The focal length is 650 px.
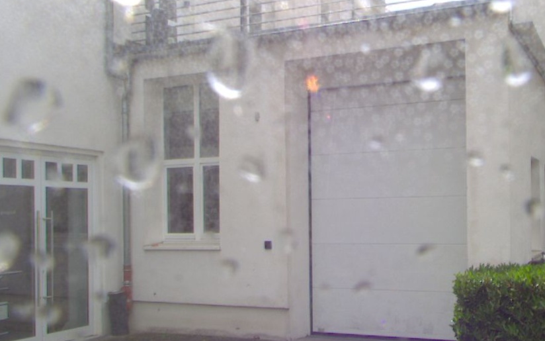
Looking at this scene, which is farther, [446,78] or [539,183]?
[539,183]

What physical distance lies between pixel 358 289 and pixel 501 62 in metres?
3.52

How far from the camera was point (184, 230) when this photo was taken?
34.7 ft

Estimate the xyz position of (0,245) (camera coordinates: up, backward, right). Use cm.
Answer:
(-123, -1144, -452)

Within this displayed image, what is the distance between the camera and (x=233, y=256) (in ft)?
29.9

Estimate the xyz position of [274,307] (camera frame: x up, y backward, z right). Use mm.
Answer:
(-1771, -8725, 22)

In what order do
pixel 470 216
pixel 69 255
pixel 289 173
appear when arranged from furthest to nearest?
pixel 69 255, pixel 289 173, pixel 470 216

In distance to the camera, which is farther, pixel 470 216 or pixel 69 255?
pixel 69 255

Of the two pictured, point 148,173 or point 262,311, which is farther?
point 148,173

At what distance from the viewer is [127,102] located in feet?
32.9

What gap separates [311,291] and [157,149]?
10.4 ft

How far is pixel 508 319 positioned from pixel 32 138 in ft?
20.7

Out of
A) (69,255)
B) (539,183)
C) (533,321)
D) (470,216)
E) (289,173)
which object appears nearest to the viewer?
(533,321)

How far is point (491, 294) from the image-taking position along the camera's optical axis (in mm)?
5492

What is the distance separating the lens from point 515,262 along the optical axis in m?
7.42

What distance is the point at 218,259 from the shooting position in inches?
364

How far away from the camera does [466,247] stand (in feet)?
26.9

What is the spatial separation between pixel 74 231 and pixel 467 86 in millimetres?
6230

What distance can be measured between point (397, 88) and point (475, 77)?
4.57 feet

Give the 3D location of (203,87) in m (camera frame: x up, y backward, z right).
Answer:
(1.21, -10.13, -1.02)

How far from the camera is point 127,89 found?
10145 millimetres

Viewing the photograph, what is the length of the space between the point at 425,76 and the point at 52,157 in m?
5.11

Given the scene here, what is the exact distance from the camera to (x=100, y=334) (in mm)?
9639
